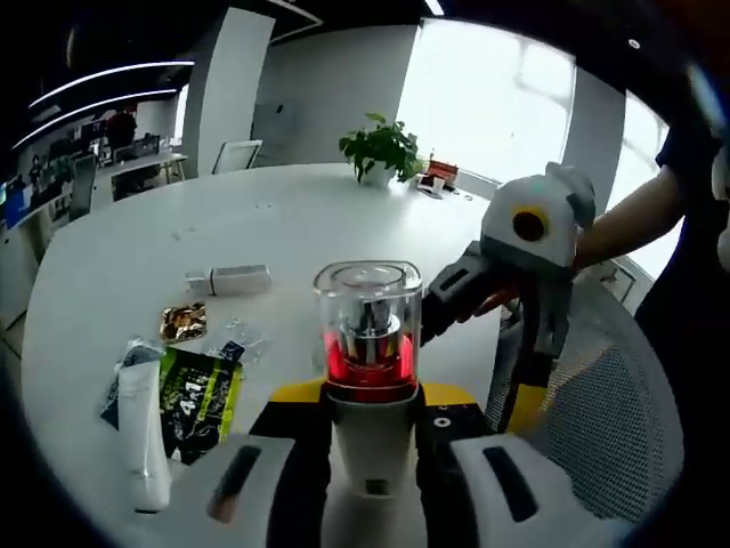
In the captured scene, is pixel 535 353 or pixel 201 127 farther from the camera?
pixel 201 127

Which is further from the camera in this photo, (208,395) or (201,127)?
(201,127)

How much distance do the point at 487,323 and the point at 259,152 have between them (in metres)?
3.848

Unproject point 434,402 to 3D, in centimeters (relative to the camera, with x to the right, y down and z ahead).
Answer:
(2.5, 5.0, 8.2)

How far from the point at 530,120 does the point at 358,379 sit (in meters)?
2.713

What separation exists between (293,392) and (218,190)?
834 mm

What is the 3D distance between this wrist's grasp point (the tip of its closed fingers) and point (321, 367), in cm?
12.7

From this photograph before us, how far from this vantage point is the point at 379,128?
0.947 metres

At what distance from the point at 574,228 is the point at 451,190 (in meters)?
1.596

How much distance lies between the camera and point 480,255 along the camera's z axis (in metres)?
0.186

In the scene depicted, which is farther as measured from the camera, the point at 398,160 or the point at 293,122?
the point at 293,122

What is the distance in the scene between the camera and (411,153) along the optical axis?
3.111 ft

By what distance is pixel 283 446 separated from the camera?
0.189 feet

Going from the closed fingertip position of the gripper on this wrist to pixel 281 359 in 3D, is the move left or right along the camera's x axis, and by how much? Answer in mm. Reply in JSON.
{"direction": "left", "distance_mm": 90}

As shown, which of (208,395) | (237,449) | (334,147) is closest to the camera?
(237,449)

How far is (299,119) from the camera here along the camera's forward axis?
2.639 meters

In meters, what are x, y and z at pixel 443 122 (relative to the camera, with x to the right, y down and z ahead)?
(0.765, -1.572, 2.072)

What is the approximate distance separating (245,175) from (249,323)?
2.988 feet

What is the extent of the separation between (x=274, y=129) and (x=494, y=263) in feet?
12.084

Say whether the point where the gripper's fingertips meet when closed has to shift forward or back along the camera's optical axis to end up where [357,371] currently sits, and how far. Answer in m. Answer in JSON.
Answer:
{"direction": "back", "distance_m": 0.041}

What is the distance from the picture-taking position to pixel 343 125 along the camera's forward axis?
2475 millimetres

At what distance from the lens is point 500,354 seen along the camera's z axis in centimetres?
30.5

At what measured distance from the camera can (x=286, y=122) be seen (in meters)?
2.725

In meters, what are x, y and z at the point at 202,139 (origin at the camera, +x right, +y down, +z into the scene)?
(-1.827, -1.462, 1.853)

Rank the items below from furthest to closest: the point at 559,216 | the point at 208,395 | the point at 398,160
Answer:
the point at 398,160 > the point at 208,395 > the point at 559,216

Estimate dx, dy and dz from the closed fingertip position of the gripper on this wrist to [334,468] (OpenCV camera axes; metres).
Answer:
(-0.025, 0.105, 0.021)

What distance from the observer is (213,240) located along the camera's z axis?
398mm
